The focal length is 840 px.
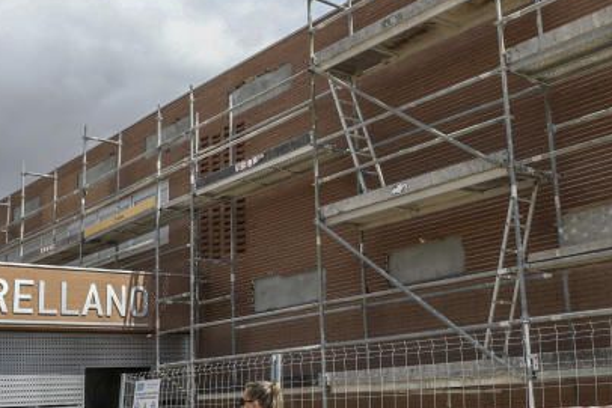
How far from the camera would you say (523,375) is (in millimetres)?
8918

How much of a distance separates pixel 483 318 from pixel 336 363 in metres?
2.80

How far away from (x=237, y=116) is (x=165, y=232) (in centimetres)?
307

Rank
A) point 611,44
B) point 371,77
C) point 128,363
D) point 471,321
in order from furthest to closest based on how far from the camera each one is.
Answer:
point 128,363 → point 371,77 → point 471,321 → point 611,44

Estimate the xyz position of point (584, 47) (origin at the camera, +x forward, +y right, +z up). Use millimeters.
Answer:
(8994, 3066, 1725)

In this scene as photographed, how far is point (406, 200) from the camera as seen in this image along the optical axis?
1089 centimetres

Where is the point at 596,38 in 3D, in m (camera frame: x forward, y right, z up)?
(8.75, 3.11, 1.78)

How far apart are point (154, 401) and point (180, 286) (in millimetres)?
4864

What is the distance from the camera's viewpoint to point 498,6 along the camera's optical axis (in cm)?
1016

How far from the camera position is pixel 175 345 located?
1664 cm

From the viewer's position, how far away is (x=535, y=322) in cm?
938

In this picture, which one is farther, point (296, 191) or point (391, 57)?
point (296, 191)

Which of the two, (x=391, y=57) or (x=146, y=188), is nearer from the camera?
(x=391, y=57)

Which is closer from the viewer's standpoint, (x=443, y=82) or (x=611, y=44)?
(x=611, y=44)

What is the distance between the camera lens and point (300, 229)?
14766mm

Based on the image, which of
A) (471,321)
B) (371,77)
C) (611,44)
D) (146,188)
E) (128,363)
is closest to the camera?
(611,44)

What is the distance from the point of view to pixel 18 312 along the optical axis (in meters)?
14.3

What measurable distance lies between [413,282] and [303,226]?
3.11 metres

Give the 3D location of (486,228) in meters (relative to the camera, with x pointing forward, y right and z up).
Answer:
(11.27, 2.48, -0.33)

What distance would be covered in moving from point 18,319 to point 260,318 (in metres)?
3.97

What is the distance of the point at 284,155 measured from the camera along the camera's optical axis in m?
13.3

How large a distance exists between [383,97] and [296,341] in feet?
14.6

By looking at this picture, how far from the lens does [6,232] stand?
27302mm
